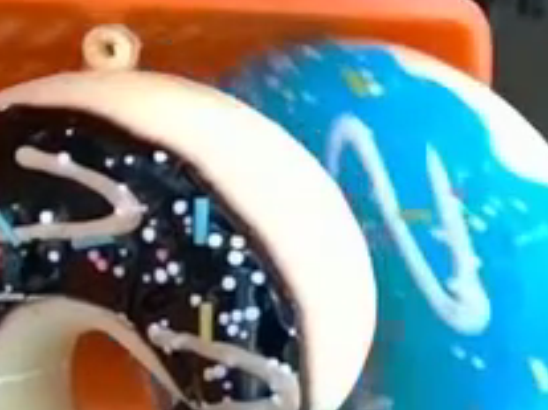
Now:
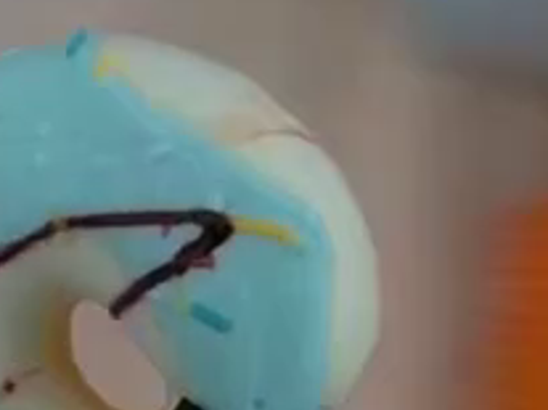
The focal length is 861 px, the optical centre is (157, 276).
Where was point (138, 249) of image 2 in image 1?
moved
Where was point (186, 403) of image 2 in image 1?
on the gripper
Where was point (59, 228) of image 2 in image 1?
moved
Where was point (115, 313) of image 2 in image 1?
moved
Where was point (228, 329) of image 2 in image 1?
moved
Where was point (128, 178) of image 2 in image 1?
moved
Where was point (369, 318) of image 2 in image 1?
moved
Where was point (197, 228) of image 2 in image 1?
moved
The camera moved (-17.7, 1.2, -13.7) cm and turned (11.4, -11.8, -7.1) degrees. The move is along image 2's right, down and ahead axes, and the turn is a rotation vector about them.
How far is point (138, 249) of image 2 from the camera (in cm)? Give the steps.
In image 1: it moved, so can't triangulate
Estimated depth: about 9.4 cm
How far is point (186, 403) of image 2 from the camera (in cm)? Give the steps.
In image 1: it moves with the camera, so can't triangulate
Estimated depth: about 9.9 cm
